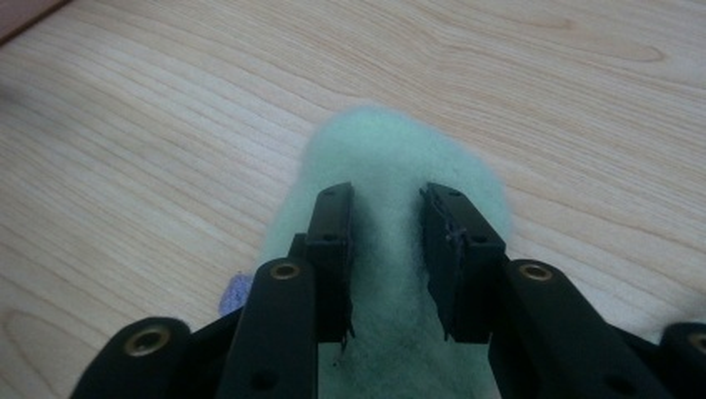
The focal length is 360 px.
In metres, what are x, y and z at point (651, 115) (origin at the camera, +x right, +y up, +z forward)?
(0.125, 0.035, 0.149)

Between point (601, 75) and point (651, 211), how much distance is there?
0.07 meters

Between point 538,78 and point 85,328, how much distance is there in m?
0.19

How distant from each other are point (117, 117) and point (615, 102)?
0.678 feet

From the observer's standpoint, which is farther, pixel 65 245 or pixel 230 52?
pixel 230 52

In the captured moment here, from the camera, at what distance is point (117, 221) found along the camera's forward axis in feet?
0.41

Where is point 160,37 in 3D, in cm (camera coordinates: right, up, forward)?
(-8.9, 7.5, 16.7)

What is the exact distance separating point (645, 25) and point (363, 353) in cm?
20.9

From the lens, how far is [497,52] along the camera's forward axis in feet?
0.54

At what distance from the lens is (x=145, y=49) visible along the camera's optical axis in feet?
0.54

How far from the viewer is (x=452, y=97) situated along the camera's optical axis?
152 millimetres

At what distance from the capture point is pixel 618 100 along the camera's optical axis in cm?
15.3

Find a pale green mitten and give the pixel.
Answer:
(400, 142)

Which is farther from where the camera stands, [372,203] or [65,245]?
[65,245]

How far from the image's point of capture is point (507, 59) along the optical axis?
164mm

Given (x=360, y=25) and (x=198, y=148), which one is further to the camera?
(x=360, y=25)

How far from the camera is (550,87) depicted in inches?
6.14

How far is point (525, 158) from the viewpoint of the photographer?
138 millimetres
